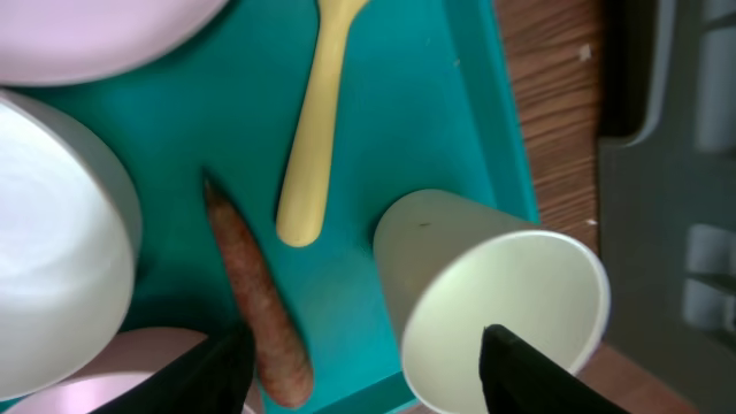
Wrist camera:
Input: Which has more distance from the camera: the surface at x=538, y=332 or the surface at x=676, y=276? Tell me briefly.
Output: The surface at x=676, y=276.
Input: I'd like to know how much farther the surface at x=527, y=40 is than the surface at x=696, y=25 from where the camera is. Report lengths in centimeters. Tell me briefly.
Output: 4 cm.
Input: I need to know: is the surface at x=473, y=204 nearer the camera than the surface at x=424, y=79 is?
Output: yes
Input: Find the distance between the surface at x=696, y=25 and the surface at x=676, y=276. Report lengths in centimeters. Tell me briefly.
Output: Roughly 12 cm.
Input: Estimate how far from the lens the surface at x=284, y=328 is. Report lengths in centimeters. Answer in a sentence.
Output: The surface at x=284, y=328 sits about 18 cm away.
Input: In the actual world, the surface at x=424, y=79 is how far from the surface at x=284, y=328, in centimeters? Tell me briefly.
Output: Best guess: 14 cm.
